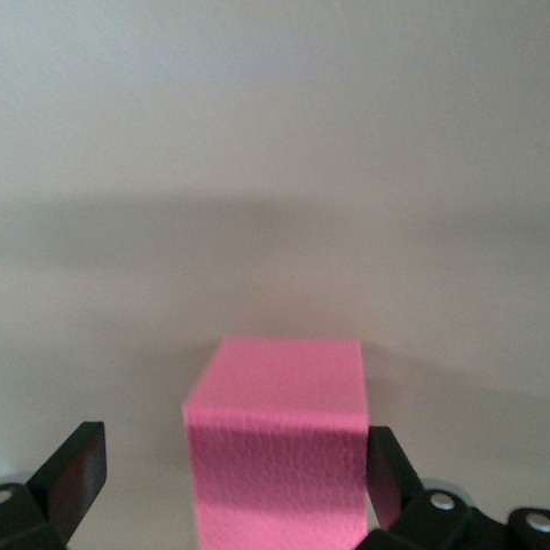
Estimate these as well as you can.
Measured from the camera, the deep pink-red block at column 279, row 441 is 141 mm away.
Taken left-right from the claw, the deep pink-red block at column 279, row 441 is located 15 mm right.
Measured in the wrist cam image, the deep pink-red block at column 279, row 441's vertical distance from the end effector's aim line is 13 mm up.
